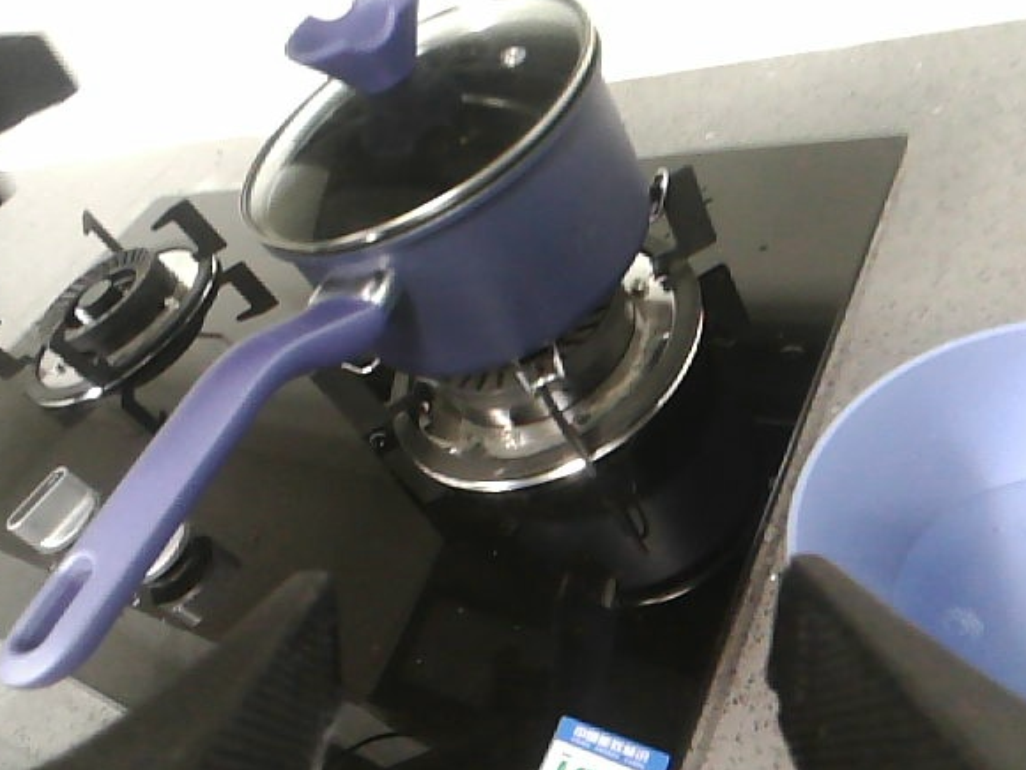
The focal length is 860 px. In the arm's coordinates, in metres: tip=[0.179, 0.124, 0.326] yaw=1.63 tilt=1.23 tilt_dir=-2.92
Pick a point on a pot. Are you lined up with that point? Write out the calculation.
Pot: pixel (457, 200)
Going straight down, the gripper lands: below the picture
Gap right in the picture ≈ -0.052 m
Gap up in the picture ≈ 0.208 m
Picture right, in the arm's axes = (cos(yaw), sin(yaw)) = (cos(1.63), sin(1.63)) = (-0.059, 0.998)
Picture up, in the arm's axes = (-sin(yaw), cos(yaw)) = (-0.998, -0.059)
Move = gap right * picture right + gap up * picture up = -0.052 * (-0.059, 0.998) + 0.208 * (-0.998, -0.059) = (-0.205, -0.064) m
Target = tip + move = (0.179, 0.124) + (-0.205, -0.064) = (-0.026, 0.060) m
Distance to move = sqrt((-0.205)^2 + (-0.064)^2) = 0.215 m
Lined up (within 0.02 m)? 0.215 >= 0.02, so no
